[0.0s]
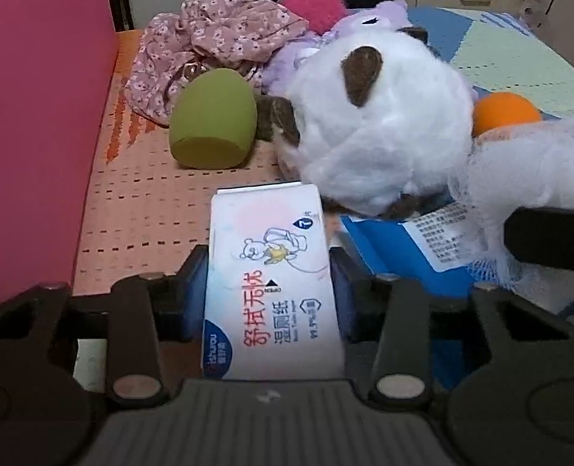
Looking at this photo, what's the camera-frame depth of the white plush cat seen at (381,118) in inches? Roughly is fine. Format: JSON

{"estimate_in": 6}

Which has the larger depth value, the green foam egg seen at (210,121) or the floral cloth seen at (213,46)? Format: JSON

{"estimate": "floral cloth"}

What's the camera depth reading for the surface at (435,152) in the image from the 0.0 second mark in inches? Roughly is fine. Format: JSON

{"estimate_in": 6}

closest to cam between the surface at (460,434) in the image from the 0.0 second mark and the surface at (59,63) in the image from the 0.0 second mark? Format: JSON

{"estimate": "surface at (460,434) in the image from the 0.0 second mark"}

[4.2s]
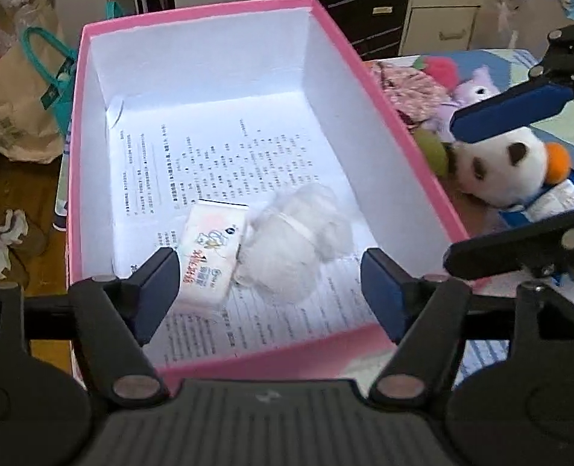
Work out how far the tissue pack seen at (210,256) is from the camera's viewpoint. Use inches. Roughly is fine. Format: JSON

{"estimate_in": 12}

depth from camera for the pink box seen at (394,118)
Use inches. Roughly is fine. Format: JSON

{"estimate_in": 11}

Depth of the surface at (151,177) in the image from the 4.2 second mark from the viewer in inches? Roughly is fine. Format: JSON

{"estimate_in": 15}

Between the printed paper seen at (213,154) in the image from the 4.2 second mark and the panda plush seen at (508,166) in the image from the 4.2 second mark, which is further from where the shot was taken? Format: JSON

{"estimate": "printed paper"}

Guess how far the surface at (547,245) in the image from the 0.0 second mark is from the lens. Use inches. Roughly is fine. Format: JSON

{"estimate_in": 4}

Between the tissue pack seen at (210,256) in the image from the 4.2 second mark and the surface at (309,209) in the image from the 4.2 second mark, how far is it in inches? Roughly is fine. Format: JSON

{"estimate_in": 3}

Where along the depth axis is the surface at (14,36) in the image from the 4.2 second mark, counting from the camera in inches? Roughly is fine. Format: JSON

{"estimate_in": 33}

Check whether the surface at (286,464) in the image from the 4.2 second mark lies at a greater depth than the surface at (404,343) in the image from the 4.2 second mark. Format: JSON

{"estimate": false}

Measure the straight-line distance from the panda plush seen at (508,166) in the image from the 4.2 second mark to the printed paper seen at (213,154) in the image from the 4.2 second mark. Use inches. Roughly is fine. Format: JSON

{"estimate_in": 10}

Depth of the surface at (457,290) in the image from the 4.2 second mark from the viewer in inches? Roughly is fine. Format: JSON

{"estimate_in": 4}

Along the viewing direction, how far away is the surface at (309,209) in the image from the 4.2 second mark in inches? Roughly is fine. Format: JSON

{"estimate_in": 12}

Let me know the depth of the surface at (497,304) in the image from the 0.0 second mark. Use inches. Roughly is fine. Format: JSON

{"estimate_in": 4}

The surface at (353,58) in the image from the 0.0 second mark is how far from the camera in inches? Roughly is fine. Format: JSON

{"estimate_in": 6}

